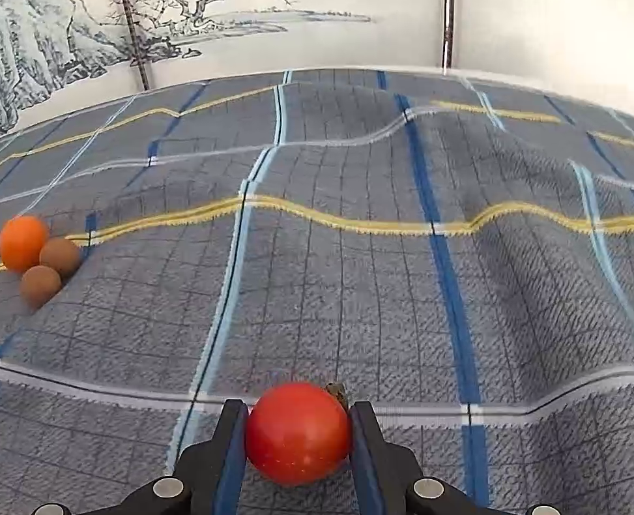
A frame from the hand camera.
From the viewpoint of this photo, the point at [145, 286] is 183 mm away.
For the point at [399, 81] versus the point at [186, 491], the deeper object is the point at [399, 81].
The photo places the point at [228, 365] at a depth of 153 mm.
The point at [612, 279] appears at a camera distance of 170 mm.
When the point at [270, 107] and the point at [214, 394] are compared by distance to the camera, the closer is the point at [214, 394].
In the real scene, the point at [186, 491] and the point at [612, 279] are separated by 214 mm, point to point.
